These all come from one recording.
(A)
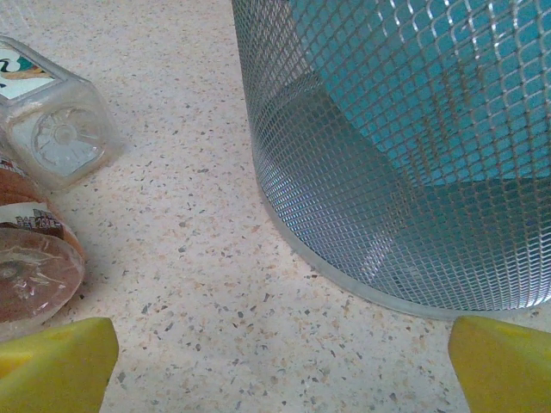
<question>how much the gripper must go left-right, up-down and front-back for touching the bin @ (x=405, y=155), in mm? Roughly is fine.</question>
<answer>right by 36 millimeters; up by 43 millimeters; forward by 28 millimeters</answer>
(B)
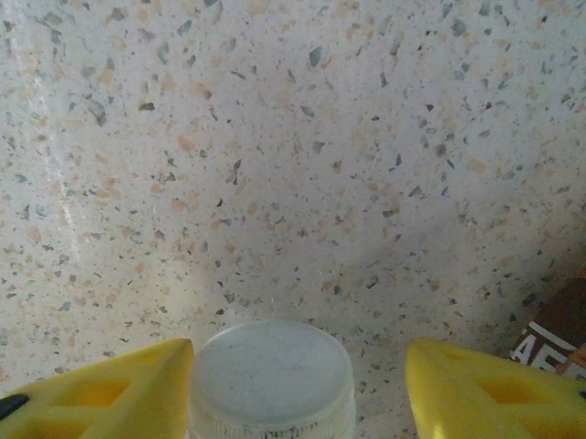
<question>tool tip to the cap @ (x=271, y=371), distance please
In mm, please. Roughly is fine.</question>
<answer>approximately 9 millimeters</answer>
